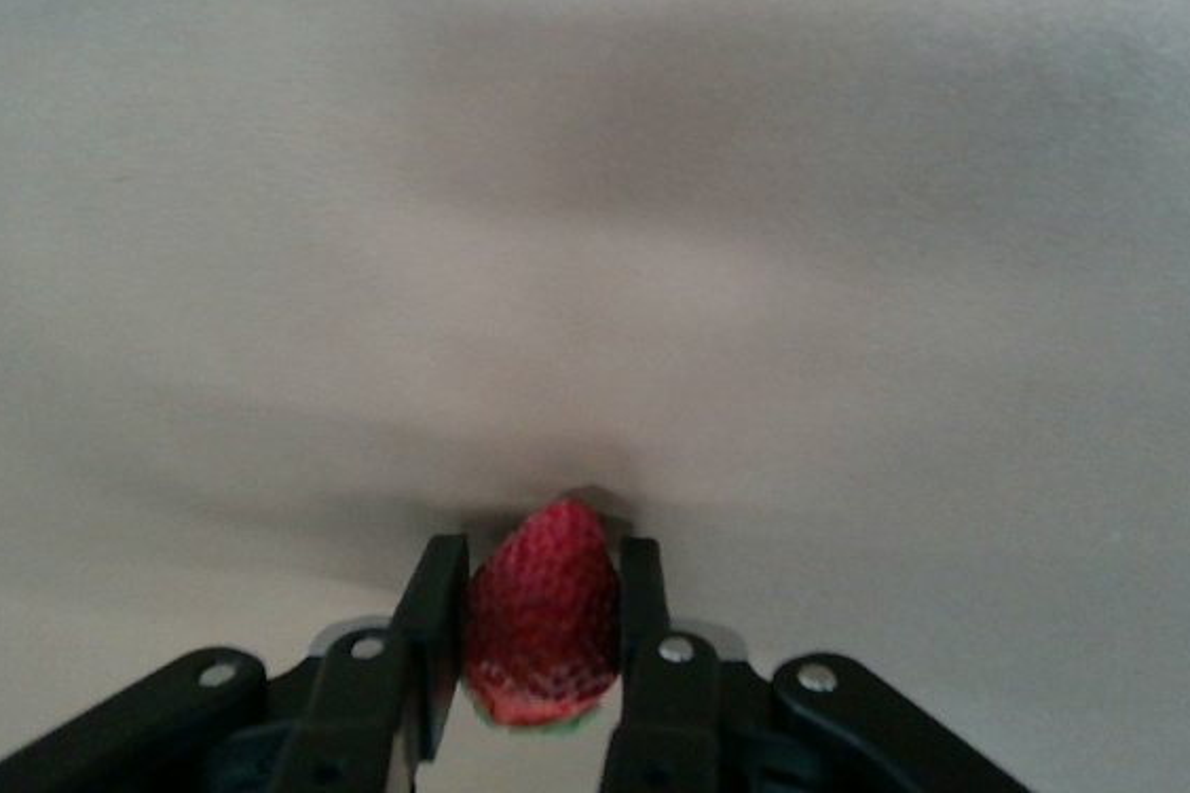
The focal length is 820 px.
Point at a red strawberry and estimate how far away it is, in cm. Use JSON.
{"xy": [542, 603], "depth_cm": 13.7}
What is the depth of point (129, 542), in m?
0.164
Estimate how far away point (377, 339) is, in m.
0.145
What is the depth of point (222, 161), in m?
0.134
